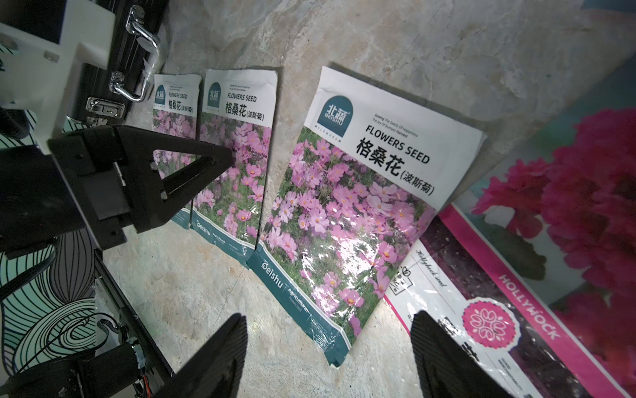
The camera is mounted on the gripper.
**Question:** Say the depth of the spot at column 427, row 201.
**Answer:** 13.0 cm

**Question:** Say the depth of the spot at column 318, row 275.
**Answer:** 16.9 cm

**Question:** Say the depth of the spot at column 480, row 184.
**Answer:** 11.5 cm

**Question:** Say the depth of the spot at column 493, row 115.
**Answer:** 11.1 cm

